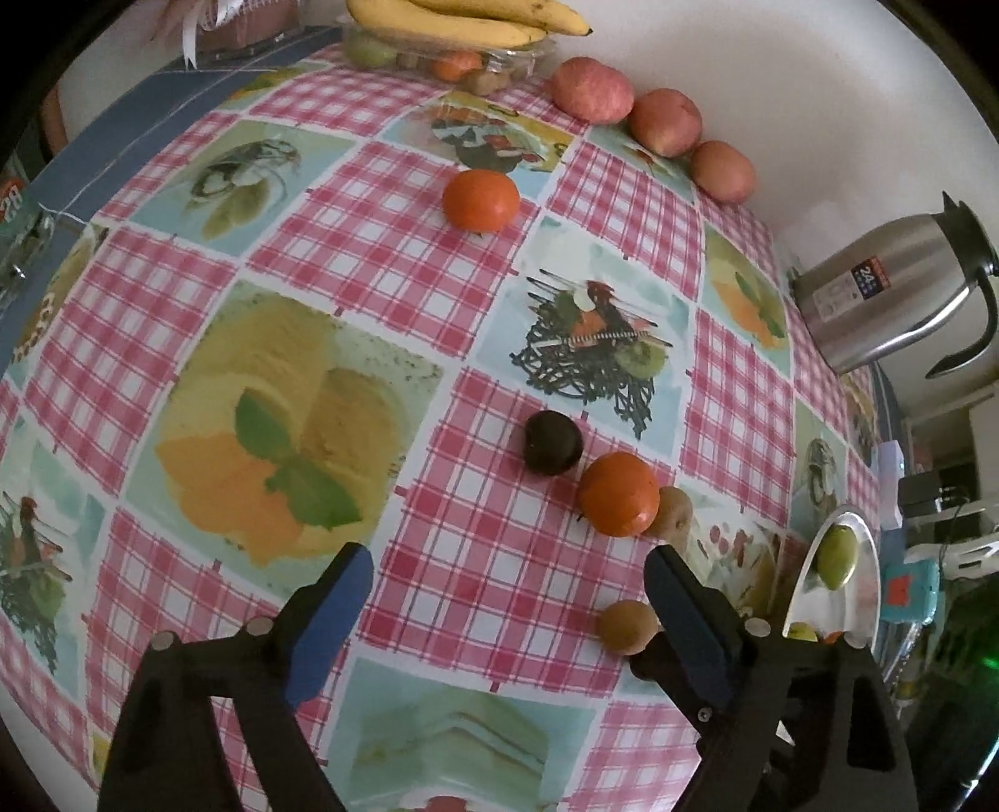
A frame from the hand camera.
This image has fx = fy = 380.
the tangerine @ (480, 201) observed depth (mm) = 155
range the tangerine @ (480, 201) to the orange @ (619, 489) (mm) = 142
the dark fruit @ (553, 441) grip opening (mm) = 24
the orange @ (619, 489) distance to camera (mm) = 141
